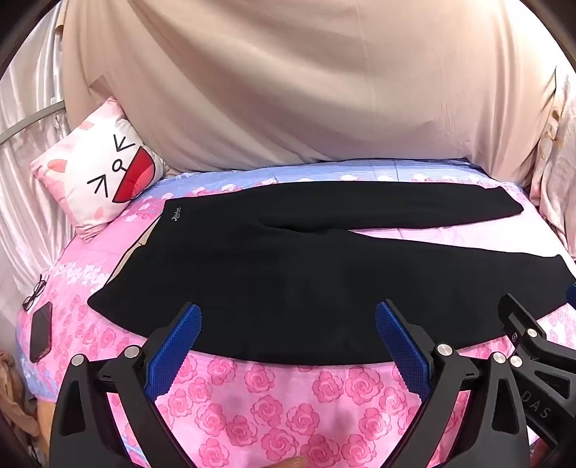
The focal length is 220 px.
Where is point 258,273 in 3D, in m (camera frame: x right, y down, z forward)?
(-0.041, 0.053, 0.297)

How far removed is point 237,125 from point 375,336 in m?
0.534

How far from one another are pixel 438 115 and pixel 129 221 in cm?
83.1

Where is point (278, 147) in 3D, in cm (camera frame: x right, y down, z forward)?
(-2.4, -22.6, 55.2)

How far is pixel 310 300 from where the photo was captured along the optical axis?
0.839 feet

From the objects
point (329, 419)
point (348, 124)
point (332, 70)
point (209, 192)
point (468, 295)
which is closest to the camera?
point (329, 419)

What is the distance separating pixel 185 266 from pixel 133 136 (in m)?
0.531

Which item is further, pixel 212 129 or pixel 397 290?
pixel 212 129

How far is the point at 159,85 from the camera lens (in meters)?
0.420

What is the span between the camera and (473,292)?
0.708ft

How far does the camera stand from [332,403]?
0.529 ft

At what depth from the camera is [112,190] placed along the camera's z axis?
0.492 m

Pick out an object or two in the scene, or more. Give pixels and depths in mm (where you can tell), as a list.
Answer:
- beige sheet (306, 90): 393 mm
- white cat-face pillow (104, 173): 459 mm
- pink rose bedsheet (274, 404): 166 mm
- phone (41, 331)

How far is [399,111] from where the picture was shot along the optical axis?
15.62 inches

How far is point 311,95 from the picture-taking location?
40.2cm

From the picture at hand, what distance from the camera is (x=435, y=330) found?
194 mm

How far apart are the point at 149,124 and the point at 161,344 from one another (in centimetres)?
69.8

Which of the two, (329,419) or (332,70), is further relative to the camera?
(332,70)
